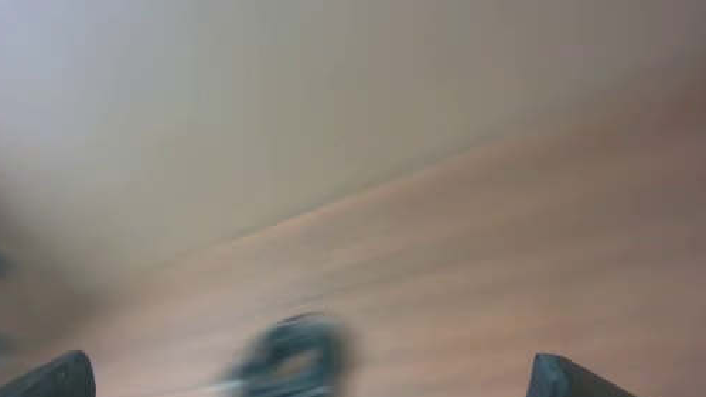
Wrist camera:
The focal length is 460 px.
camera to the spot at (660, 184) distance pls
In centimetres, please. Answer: Around 38.2 centimetres
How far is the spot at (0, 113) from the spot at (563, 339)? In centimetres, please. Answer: Around 93.9 centimetres
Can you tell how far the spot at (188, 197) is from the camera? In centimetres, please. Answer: Around 79.1 centimetres
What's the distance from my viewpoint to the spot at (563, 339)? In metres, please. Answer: Around 0.305 metres
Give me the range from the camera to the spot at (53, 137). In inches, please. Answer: Around 30.8 inches
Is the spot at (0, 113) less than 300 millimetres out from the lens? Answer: No
